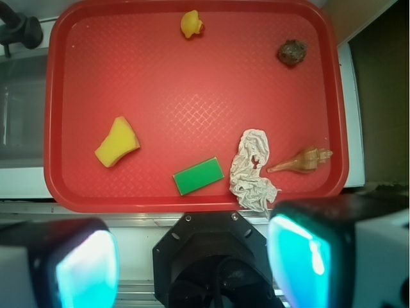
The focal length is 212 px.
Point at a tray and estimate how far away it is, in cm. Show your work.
Location: (63, 96)
Opposite edges: (45, 106), (343, 106)
Apparent size = 343 - 45 = 298 px
Real size ~ 41.3 cm
Depth = focal length * real size / apparent size = 212 * 41.3 / 298 = 29.4 cm
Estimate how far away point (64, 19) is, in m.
0.283
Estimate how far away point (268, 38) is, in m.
0.301
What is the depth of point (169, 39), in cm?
29.6
